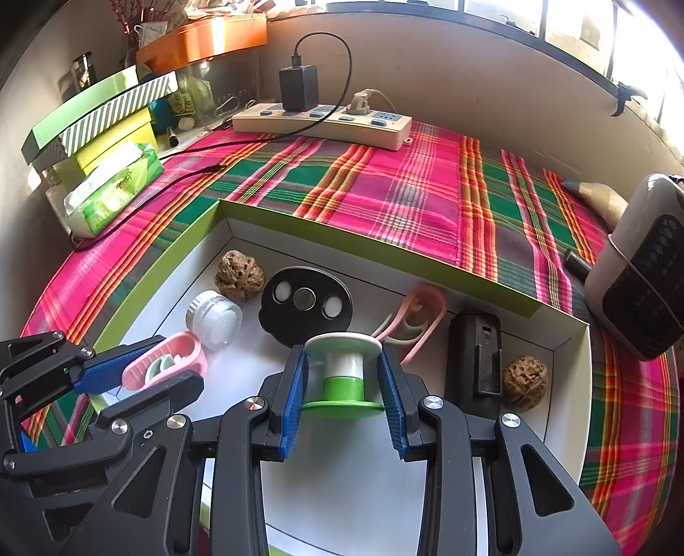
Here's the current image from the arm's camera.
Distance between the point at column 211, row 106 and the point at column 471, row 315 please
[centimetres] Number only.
53.2
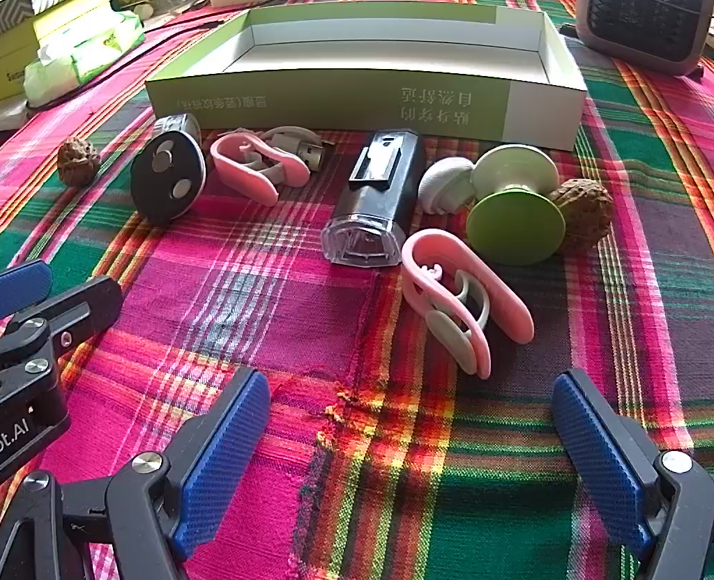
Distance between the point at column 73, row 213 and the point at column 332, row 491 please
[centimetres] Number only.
20.2
